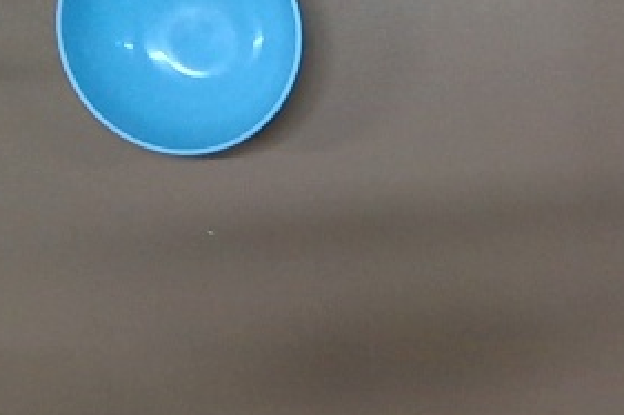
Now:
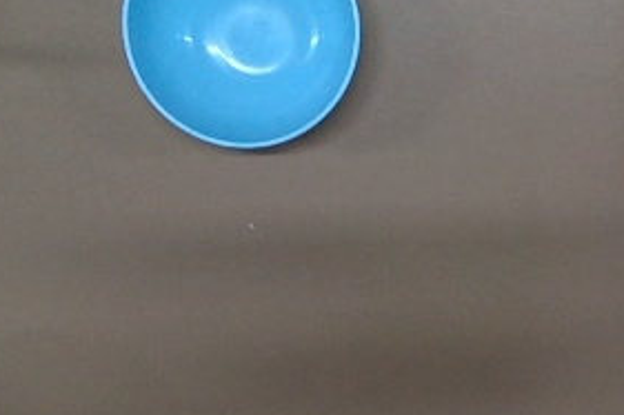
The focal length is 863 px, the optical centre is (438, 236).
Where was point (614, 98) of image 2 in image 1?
[572, 80]
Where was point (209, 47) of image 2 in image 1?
[152, 53]
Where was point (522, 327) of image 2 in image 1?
[494, 319]
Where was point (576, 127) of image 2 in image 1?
[535, 112]
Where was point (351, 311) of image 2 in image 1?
[318, 313]
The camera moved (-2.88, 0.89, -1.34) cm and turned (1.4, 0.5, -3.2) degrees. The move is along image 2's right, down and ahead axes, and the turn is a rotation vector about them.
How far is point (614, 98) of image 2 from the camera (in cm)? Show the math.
In image 1: (572, 80)
Lens distortion: small
With the camera's turn undone = (572, 80) rotated by (-1.4, -0.5, 3.2) degrees = (572, 109)
Shift in x = 572 − 614 = -42 px
Pixels from centre = 572 − 438 = 134 px
Depth = (focal length × move right − pixels from centre × move ahead) ÷ shift = (863 × (-2.88) − 134 × (-1.34)) ÷ (-42) = (-2485.44 − (-179.56)) ÷ (-42) = -2305.88 ÷ (-42) = 54.9 cm
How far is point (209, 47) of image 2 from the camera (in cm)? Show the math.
In image 1: (152, 53)
Lens distortion: small
With the camera's turn undone = (152, 53) rotated by (-1.4, -0.5, 3.2) degrees = (155, 59)
Shift in x = 155 − 209 = -54 px
Pixels from centre = 155 − 438 = -283 px
Depth = (focal length × move right − pixels from centre × move ahead) ÷ shift = (863 × (-2.88) − (-283) × (-1.34)) ÷ (-54) = (-2485.44 − 379.22) ÷ (-54) = -2864.66 ÷ (-54) = 53.0 cm
